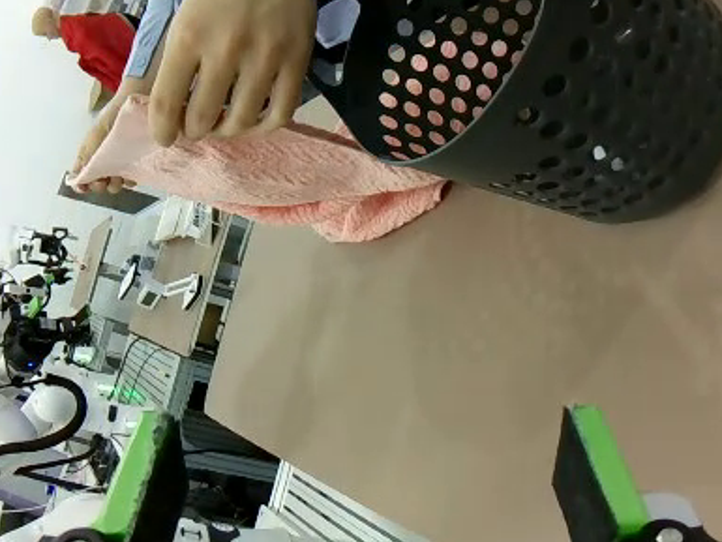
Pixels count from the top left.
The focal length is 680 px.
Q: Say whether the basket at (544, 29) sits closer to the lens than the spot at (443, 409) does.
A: yes
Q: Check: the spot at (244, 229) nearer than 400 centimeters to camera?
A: yes
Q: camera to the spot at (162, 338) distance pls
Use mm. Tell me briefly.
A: In camera coordinates, the spot at (162, 338) has a depth of 2257 millimeters.
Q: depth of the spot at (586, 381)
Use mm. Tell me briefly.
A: The spot at (586, 381) has a depth from the camera of 480 millimeters.
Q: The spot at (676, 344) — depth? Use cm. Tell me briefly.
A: The spot at (676, 344) is at a depth of 42 centimeters.
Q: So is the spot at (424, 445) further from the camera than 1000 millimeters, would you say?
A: no
